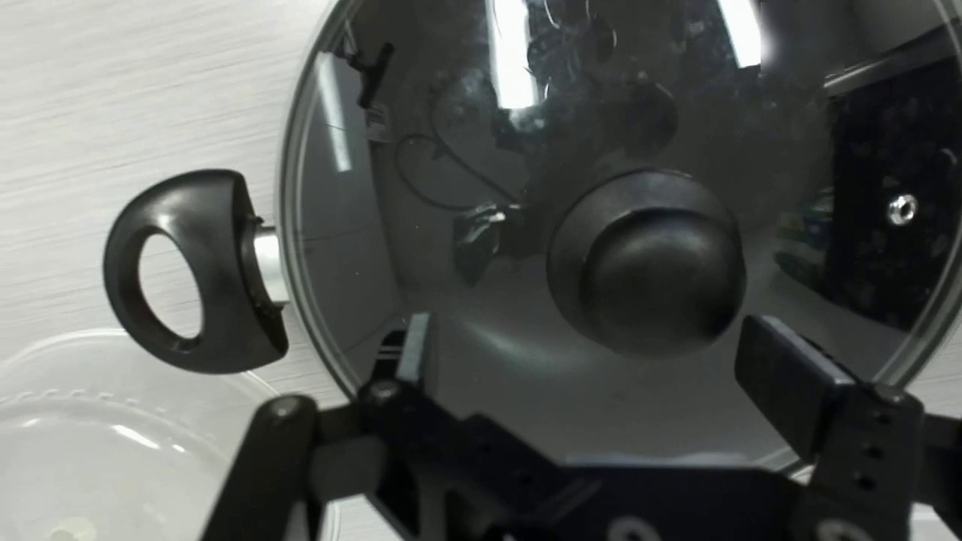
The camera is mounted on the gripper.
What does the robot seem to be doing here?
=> It seems to be reaching for the knob on a glass lid, perhaps to lift it.
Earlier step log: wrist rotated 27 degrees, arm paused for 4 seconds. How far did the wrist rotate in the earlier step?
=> The wrist rotated 27 degrees.
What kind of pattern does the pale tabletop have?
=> Fine, wood-grain-like streaks
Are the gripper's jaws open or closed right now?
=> The gripper is open, with its two jaws spread apart.
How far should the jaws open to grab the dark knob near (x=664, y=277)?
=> roughly 5.5 cm
